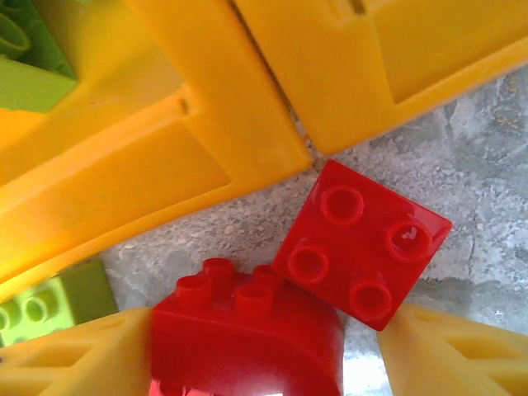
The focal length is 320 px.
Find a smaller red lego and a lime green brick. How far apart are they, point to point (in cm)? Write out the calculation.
Smaller red lego: at (360, 243), depth: about 7.5 cm
Lime green brick: at (76, 297), depth: about 10.5 cm
Offset across the image: about 8.7 cm
Depth offset = 10.5 - 7.5 = 3.0 cm
Distance = sqrt(offset across the image^2 + depth offset^2) = sqrt(8.7^2 + 3.0^2) = 9.2 cm
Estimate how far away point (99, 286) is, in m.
0.114
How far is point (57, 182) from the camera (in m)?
0.064
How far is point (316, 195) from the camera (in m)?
0.078
